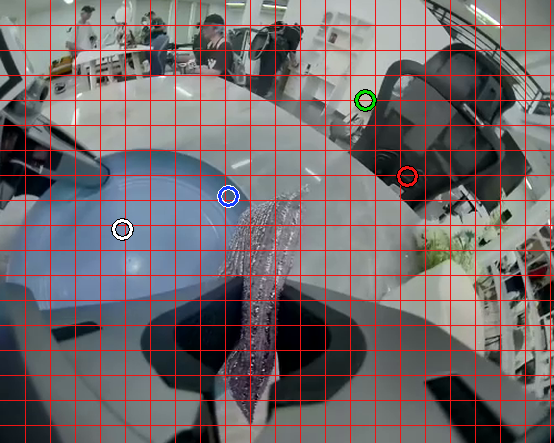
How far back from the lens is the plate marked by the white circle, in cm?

13.1 cm

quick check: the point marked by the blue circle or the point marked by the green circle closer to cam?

the point marked by the blue circle

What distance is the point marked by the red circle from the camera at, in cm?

55.8 cm

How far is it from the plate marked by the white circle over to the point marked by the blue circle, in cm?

11.9 cm

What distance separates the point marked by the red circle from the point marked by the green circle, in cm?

261.2 cm

